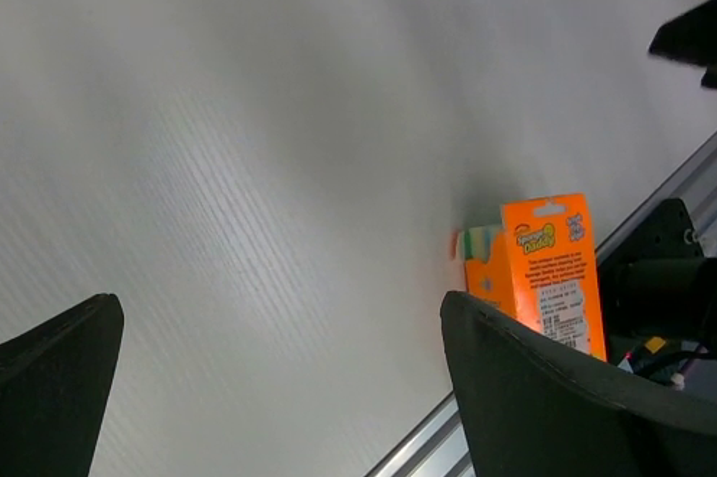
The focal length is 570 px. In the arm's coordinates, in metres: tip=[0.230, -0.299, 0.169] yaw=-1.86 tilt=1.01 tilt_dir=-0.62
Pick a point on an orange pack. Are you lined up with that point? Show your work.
Orange pack: at (535, 274)
Going straight down, the gripper lands at: (148, 289)
Offset right in the image ≈ 0.225 m
Offset up in the image ≈ 0.005 m
Image right, in the arm's axes = (cos(yaw), sin(yaw)) = (cos(-1.86), sin(-1.86)) = (-0.285, -0.958)
Image up, in the arm's axes = (-sin(yaw), cos(yaw)) = (0.958, -0.285)
Move = offset right × image right + offset up × image up = 0.225 × (-0.285, -0.958) + 0.005 × (0.958, -0.285) = (-0.059, -0.217) m
Target = tip + move = (0.230, -0.299) + (-0.059, -0.217) = (0.171, -0.516) m
Length of the move = √((-0.059)² + (-0.217)²) = 0.225 m
Lined up (within 0.02 m)? 0.225 ≥ 0.02, so no
